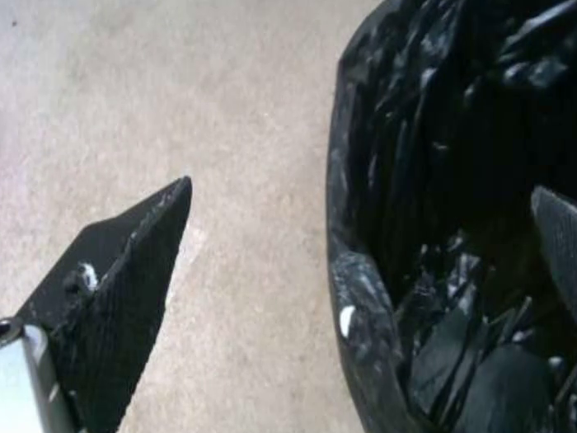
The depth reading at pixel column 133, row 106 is 54.1 cm.
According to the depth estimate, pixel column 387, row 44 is 19.1 cm from the camera.
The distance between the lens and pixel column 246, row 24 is 57.8 cm.
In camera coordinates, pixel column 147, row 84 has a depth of 55.5 cm.
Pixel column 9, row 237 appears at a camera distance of 48.5 cm.
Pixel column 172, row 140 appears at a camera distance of 51.2 cm.
